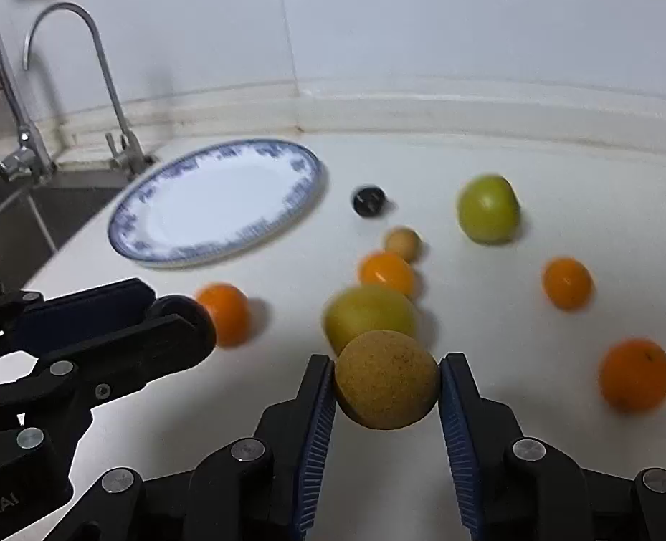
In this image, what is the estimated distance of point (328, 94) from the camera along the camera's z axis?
50.1 cm

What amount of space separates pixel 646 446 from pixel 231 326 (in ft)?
0.811

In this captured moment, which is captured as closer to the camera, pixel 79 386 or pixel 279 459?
pixel 279 459

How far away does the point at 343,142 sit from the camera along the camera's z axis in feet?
1.621

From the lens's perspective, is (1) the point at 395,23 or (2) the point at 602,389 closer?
(2) the point at 602,389

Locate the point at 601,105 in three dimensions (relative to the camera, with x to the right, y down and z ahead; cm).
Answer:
(28.3, -17.5, 38.5)

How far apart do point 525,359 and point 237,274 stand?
0.217m

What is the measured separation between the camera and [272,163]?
46.2 centimetres

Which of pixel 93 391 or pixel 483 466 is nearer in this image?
pixel 483 466

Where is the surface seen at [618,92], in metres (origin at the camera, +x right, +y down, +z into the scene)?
(0.302, -0.190, 0.374)

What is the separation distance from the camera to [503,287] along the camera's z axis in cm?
28.1

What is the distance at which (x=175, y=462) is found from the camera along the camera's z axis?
8.71 inches

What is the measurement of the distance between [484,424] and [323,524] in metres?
0.137

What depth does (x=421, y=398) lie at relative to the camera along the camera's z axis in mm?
113

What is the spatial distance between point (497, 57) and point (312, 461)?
1.476 feet

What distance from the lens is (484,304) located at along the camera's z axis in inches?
10.74

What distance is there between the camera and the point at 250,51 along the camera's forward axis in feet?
1.636
